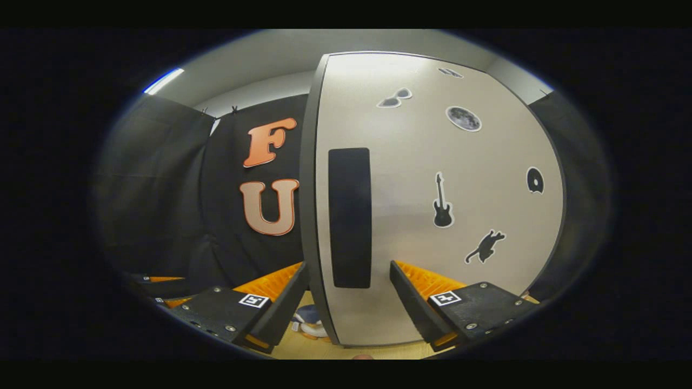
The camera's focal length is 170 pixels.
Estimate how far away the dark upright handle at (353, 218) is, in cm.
13.8
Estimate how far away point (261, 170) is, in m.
0.39
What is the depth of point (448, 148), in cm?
13.3
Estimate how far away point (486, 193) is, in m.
0.13
